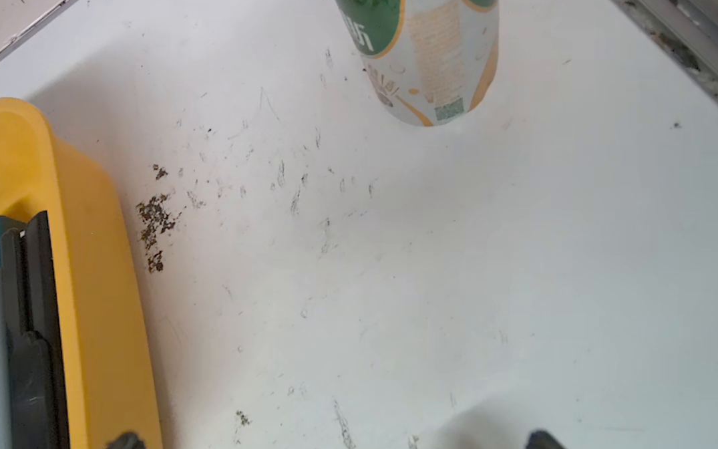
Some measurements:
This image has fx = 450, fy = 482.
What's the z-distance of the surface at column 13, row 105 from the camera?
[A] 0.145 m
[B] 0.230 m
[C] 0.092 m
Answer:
B
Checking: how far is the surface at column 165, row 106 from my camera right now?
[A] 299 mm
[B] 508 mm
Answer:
A
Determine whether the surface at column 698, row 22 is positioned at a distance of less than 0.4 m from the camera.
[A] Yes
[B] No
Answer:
A
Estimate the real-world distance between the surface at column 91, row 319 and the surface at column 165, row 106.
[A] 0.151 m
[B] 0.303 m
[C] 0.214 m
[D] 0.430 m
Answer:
A
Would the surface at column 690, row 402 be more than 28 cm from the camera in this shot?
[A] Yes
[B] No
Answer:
B
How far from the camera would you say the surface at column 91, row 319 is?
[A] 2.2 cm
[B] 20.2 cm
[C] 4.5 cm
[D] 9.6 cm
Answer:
B
